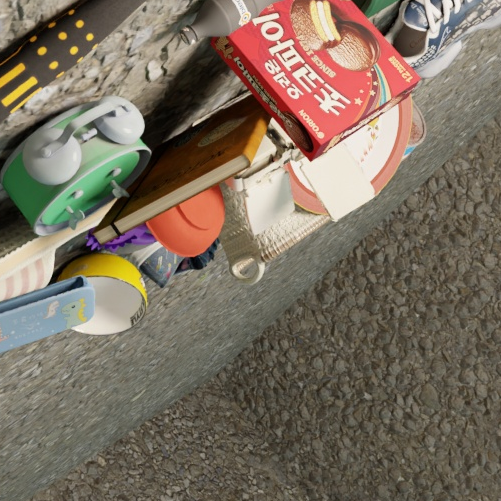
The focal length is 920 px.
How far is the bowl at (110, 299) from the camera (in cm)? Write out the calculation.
Opposite edges: (56, 280), (143, 280)
Actual size across the line of sight ≈ 11.0 cm
Apparent size = 143 − 56 = 87 px
Distance from the camera = focal length × actual size ÷ apparent size = 920 × 11.0 ÷ 87 = 116.3 cm
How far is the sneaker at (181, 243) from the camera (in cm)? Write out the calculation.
Opposite edges: (127, 254), (224, 205)
Actual size across the line of sight ≈ 16.0 cm
Apparent size = √((224 − 127)² + (254 − 205)²) = 109 px
Distance from the camera = focal length × actual size ÷ apparent size = 920 × 16.0 ÷ 109 = 135.0 cm
